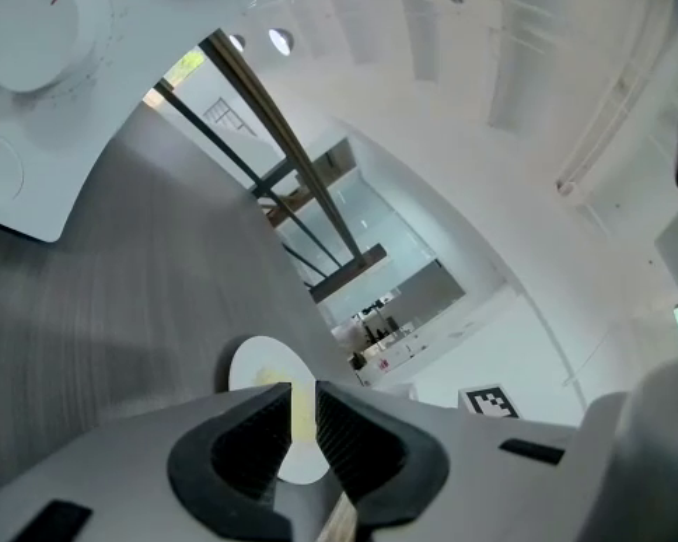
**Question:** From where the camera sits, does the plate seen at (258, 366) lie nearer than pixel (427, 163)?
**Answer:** yep

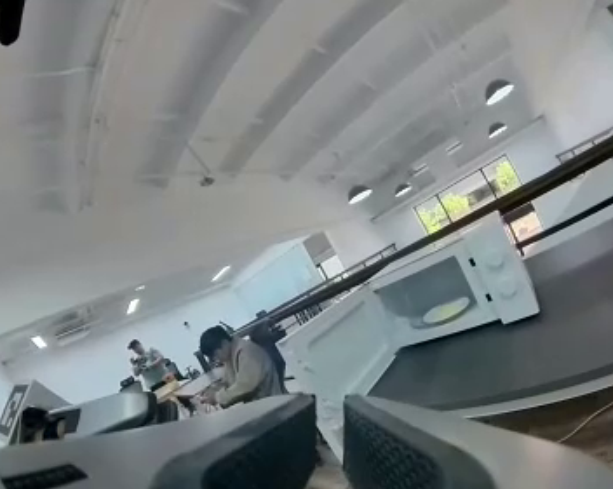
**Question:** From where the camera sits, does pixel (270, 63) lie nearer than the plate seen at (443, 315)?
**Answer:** nope

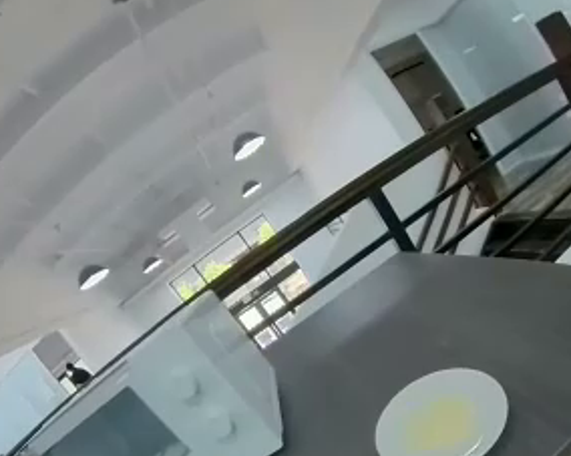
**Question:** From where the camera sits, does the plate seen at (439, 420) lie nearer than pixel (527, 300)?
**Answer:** yep

